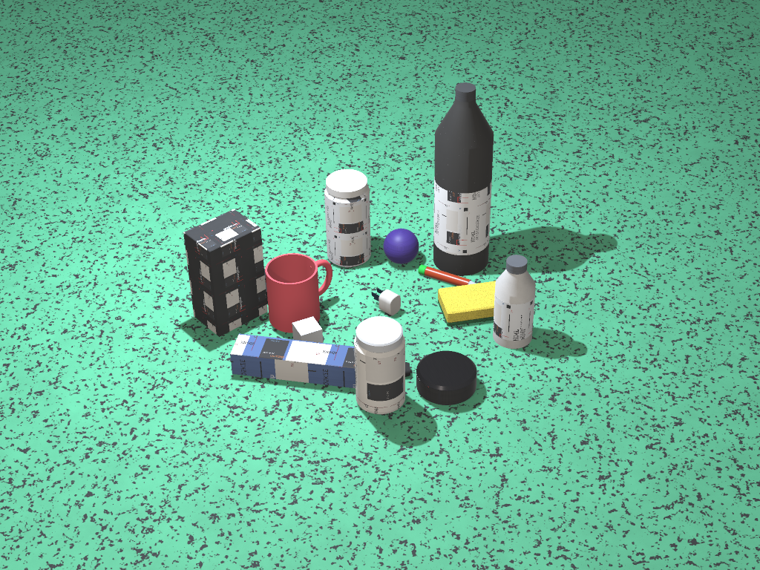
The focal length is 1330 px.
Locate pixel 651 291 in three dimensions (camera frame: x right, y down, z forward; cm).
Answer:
(42.0, 1.0, 206.0)

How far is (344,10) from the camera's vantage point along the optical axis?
9.411 feet

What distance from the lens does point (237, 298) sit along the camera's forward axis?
197.3 cm

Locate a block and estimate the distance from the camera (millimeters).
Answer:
(307, 330), 1941 millimeters

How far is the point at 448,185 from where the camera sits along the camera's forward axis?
6.576ft

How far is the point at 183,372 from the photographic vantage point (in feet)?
6.308

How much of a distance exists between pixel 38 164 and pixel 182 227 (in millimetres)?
349

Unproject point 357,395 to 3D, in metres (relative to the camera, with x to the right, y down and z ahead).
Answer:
(-0.031, 0.153, 1.845)

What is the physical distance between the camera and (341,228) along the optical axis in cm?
207.0

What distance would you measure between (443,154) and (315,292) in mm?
280

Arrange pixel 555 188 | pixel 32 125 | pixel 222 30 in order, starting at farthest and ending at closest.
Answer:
1. pixel 222 30
2. pixel 32 125
3. pixel 555 188

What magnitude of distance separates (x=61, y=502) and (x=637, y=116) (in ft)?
4.330

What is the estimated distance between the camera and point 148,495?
68.04 inches

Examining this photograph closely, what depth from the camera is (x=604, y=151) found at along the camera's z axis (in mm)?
2390

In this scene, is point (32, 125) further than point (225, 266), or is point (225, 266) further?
point (32, 125)

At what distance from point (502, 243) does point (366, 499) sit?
607 mm

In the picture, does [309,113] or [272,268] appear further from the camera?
[309,113]

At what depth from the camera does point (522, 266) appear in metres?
1.884

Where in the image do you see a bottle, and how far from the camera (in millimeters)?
(462,186), 1998 millimeters
